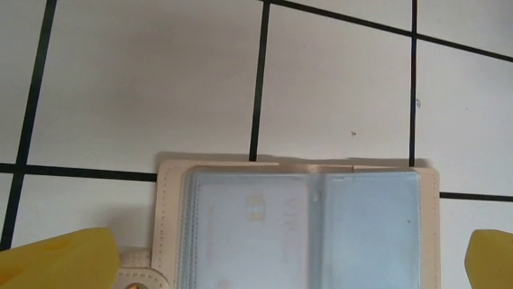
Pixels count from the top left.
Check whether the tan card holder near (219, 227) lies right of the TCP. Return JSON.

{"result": false}

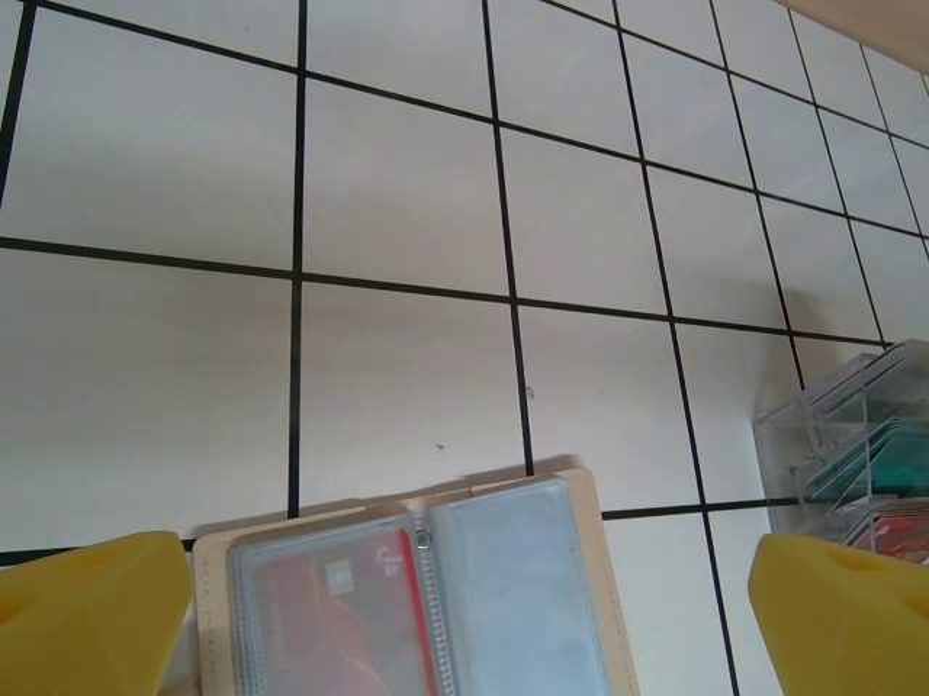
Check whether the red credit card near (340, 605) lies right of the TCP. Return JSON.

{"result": false}

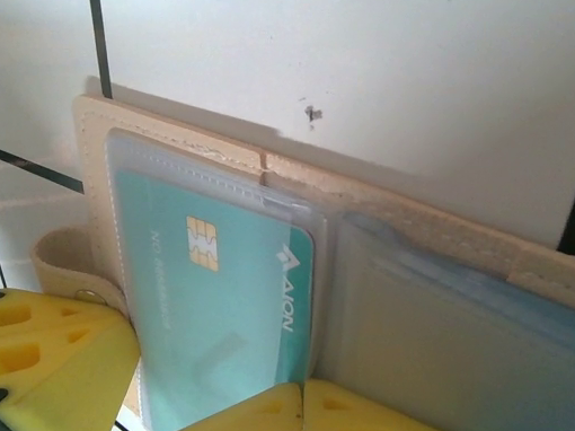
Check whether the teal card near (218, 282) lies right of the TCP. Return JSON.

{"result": false}

